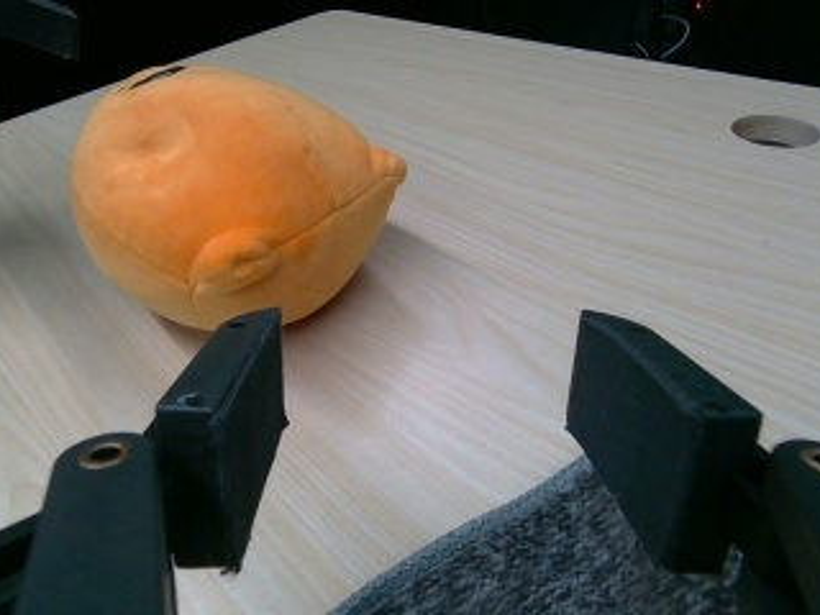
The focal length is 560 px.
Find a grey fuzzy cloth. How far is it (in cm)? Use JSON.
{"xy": [508, 549], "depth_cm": 15.5}
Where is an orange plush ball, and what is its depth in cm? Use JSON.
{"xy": [237, 185], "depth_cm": 20.7}
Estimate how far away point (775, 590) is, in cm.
6.1
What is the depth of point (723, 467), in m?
0.069
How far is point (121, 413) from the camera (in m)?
0.236
